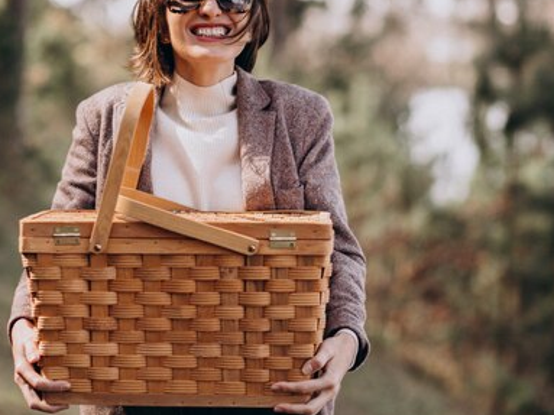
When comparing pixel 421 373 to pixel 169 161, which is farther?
pixel 421 373

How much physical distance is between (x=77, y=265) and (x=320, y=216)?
1.44 feet

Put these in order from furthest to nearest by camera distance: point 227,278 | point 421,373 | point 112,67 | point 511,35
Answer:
point 112,67 > point 421,373 > point 511,35 > point 227,278

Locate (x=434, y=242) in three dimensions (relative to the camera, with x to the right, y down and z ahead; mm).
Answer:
(1450, 319, 10159)

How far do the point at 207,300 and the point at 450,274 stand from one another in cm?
774

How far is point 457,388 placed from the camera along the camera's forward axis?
31.3 ft

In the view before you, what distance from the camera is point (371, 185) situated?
37.4ft

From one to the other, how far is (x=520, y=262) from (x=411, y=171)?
324 cm

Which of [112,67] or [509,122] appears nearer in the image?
[509,122]

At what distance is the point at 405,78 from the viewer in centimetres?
1951

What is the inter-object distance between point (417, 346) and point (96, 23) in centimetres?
1273

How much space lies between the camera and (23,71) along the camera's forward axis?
9280mm

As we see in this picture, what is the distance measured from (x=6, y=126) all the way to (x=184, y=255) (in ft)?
26.0

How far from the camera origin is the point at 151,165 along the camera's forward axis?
218 centimetres

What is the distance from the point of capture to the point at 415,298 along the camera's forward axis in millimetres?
10855

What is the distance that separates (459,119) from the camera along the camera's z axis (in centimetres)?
792

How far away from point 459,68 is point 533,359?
214 cm

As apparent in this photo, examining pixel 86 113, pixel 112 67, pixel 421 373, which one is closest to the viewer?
pixel 86 113

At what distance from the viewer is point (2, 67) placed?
6.92m

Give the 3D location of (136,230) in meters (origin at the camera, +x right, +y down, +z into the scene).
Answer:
(-0.24, 0.04, 1.89)

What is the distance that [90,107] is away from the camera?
229 cm

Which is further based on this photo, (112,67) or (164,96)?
(112,67)

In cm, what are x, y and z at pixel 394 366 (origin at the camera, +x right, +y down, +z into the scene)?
(115, 156, 1085)
